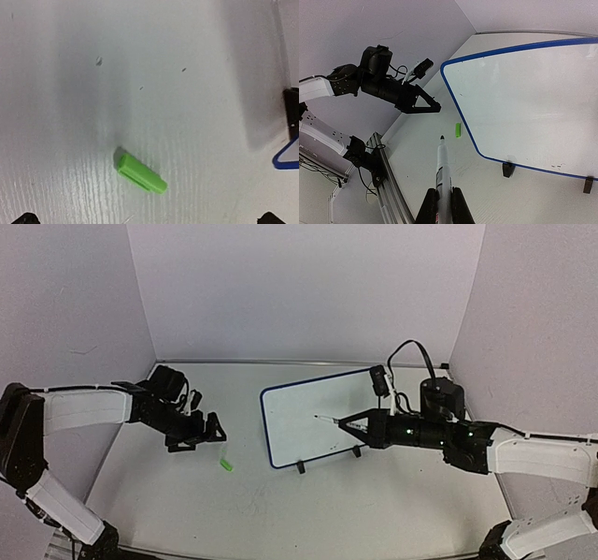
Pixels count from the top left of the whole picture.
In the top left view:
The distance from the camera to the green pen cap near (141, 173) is 18 cm.
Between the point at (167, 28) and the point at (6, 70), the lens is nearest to the point at (6, 70).
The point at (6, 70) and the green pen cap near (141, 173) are 11 cm apart.
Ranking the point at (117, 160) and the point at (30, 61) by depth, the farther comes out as the point at (117, 160).
